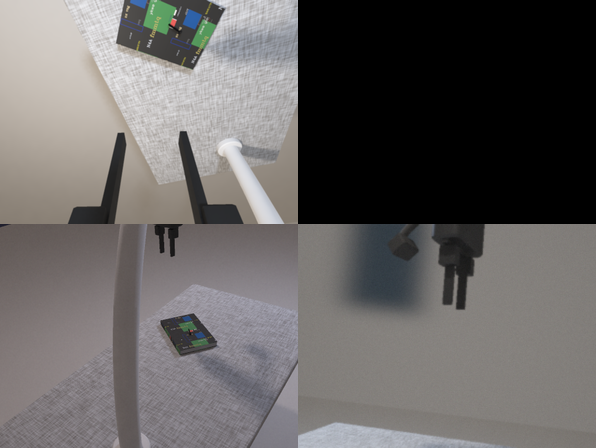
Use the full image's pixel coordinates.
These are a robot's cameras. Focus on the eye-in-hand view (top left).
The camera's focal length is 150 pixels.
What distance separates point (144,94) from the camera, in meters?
0.437
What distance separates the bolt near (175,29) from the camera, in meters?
0.318
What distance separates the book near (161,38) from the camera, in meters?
0.332
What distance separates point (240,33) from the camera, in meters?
0.348
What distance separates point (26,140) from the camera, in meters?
1.443
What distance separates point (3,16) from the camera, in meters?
0.851
